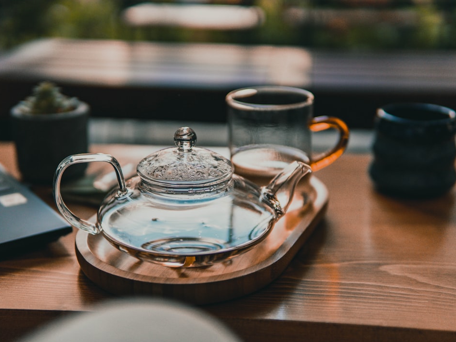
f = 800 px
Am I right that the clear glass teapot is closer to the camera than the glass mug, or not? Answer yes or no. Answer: yes
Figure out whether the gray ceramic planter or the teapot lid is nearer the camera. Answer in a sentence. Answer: Out of the teapot lid and the gray ceramic planter, closest to the camera is the teapot lid.
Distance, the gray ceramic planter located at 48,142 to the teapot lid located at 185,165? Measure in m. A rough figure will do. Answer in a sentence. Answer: Taking depth into account, the gray ceramic planter located at 48,142 and the teapot lid located at 185,165 are 0.26 m apart.
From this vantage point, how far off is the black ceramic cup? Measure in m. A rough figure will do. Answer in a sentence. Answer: The camera is separated from the black ceramic cup by 0.79 m.
